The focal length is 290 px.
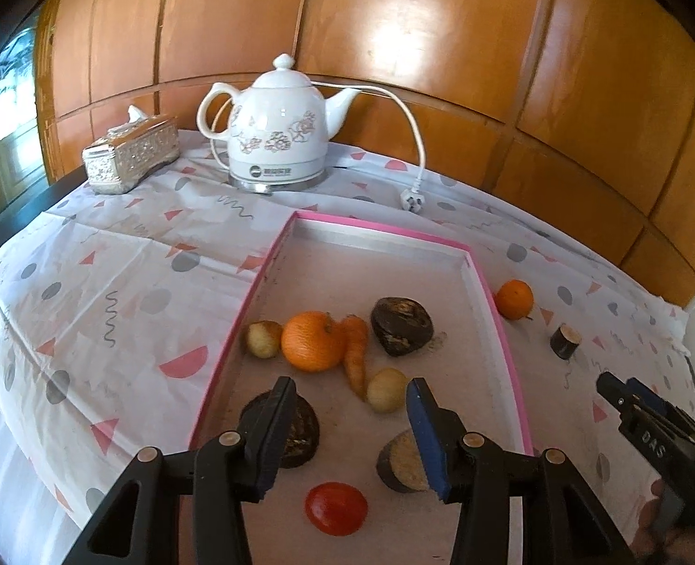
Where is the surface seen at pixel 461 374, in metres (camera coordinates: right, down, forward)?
(0.086, 0.068, 0.196)

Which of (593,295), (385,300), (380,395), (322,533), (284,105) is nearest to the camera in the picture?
(322,533)

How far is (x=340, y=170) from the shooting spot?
46.0 centimetres

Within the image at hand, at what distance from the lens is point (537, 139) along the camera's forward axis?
37.4 centimetres

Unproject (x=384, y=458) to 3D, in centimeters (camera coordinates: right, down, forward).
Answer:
(1.9, 9.1, 12.7)

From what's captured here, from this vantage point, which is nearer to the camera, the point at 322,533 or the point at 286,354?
the point at 322,533

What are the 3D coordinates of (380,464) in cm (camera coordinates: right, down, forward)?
(1.8, 9.8, 13.2)

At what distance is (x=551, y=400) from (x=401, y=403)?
154mm

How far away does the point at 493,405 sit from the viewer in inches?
6.94

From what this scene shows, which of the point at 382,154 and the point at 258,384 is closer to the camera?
the point at 258,384

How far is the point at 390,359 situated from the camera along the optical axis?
0.649ft

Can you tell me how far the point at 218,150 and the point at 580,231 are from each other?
705mm

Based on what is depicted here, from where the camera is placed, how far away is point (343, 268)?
264mm

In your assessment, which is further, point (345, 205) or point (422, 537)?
point (345, 205)

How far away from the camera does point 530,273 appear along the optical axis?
0.336 metres

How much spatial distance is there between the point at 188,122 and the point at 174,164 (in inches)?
6.76

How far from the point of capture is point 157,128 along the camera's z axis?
0.373 metres

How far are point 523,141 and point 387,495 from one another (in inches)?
20.95

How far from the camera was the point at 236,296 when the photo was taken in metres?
0.224

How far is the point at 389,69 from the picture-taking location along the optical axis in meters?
0.377

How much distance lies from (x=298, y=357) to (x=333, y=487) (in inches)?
2.97

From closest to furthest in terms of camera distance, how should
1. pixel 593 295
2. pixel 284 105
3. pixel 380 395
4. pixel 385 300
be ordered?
pixel 380 395 → pixel 385 300 → pixel 284 105 → pixel 593 295

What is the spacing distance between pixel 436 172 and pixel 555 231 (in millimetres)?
257
